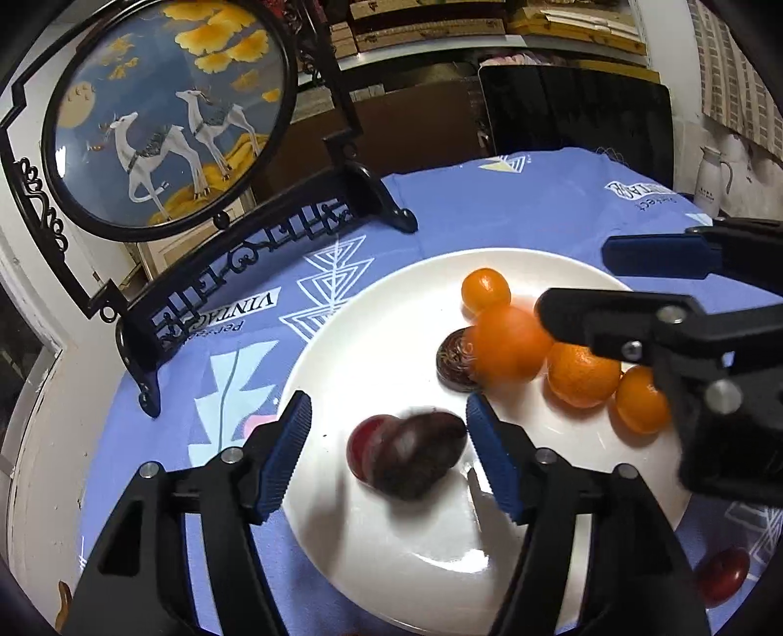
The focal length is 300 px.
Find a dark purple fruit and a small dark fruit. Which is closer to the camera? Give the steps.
Dark purple fruit: pixel (415, 455), depth ≈ 11.4 cm
Small dark fruit: pixel (454, 362), depth ≈ 17.4 cm
Comparison: 11.4 < 17.4
Closer to the camera: dark purple fruit
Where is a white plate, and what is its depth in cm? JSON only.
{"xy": [392, 548], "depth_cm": 12.1}
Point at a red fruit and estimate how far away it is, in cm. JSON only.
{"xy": [362, 447], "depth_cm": 13.4}
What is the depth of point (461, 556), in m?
0.113
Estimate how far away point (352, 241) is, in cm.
37.6
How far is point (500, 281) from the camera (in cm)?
20.1
